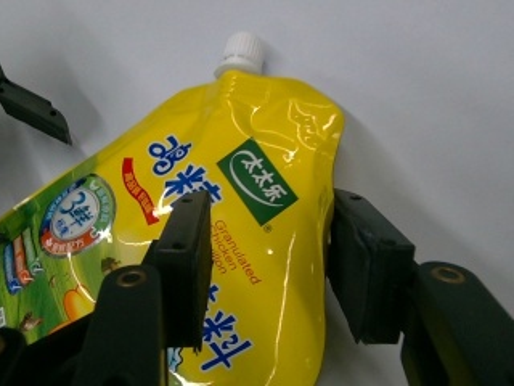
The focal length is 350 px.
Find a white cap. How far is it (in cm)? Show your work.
Pixel: (243, 52)
Edges: (223, 55), (263, 51)
Span in pixels = sqrt((263 - 223)**2 + (55 - 51)**2) = 40 px
Physical span ~ 1.9 cm
Depth = focal length * physical span / span in pixels = 350 * 1.9 / 40 = 16.6 cm
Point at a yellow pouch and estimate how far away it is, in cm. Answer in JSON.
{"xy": [238, 140], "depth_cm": 15.1}
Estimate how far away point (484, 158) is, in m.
0.128
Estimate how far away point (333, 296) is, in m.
0.134
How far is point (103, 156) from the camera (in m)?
0.175
